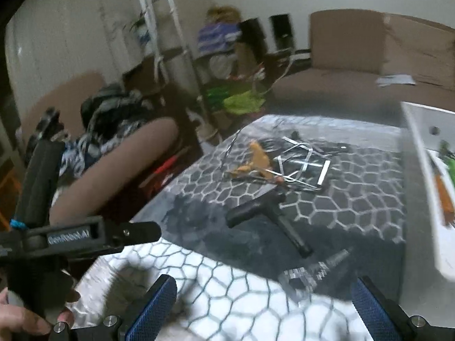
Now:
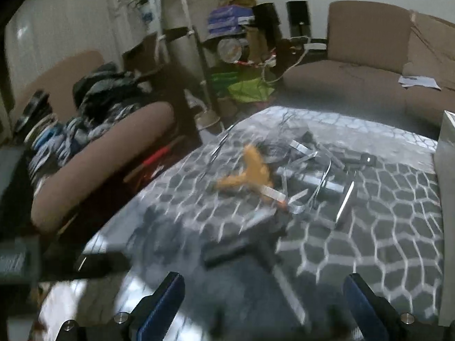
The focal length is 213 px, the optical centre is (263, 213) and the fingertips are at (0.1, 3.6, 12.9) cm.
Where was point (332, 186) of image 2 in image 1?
[315, 166]
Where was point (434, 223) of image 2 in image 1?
[397, 185]
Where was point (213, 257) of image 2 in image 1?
[235, 216]
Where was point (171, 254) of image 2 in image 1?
[202, 222]
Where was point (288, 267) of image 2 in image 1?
[289, 216]
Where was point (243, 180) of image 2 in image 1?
[251, 166]
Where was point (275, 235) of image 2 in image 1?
[277, 199]
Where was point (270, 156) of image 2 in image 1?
[269, 149]
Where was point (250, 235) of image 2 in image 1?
[260, 200]
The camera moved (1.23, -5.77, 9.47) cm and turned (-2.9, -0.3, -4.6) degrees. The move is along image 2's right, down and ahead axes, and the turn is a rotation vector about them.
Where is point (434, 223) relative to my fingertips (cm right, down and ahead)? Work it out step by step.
In image 1: (397, 185)
Lens distortion: too large to triangulate
Depth by eye: about 20.4 cm
Right of the camera: about 21.5 cm
Down from the camera: about 1.3 cm
Offset = (right, down, depth) - fingertips = (21.5, 1.3, 20.4) - (0.1, 3.6, 12.9) = (21.4, -2.3, 7.5) cm
Between the fingers? no
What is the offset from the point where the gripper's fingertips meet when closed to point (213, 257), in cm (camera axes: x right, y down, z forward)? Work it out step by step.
In image 1: (235, 216)
Lens distortion: small
Without the rotation = (235, 216) rotated by (2.9, 0.3, 4.6) degrees = (236, 203)
Shift in y = 203 - 257 = -54 px
Pixels from centre = 203 - 213 = -10 px
Depth = (focal length * move down - pixels from centre * move ahead) / shift = (213 * (-5.77) - (-10) * 9.47) / (-54) = (-1229.01 - (-94.7)) / (-54) = -1134.31 / (-54) = 21.0 cm
Right of the camera: about -5.1 cm
Down from the camera: about 4.6 cm
Offset = (right, down, depth) - fingertips = (-5.1, 4.6, 21.0) - (0.1, 3.6, 12.9) = (-5.2, 1.0, 8.1) cm
Between the fingers? no
